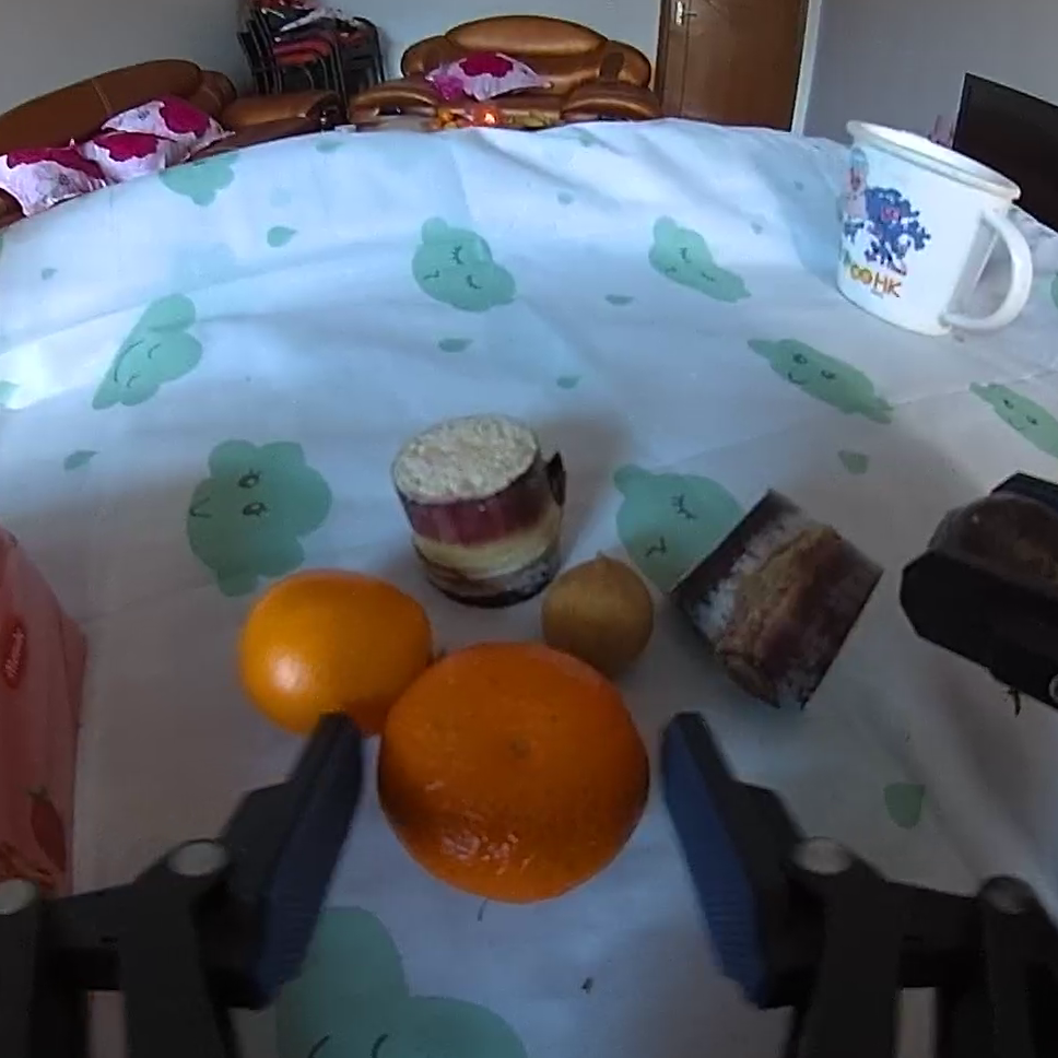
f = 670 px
(1) Along the viewing direction, how far away is the large orange?
Solution: Around 9.9 centimeters.
(2) What's the actual width across the large orange?
Solution: Around 4.5 centimeters.
(3) So which is further, the small brown-yellow fruit or the white printed mug?
Solution: The white printed mug.
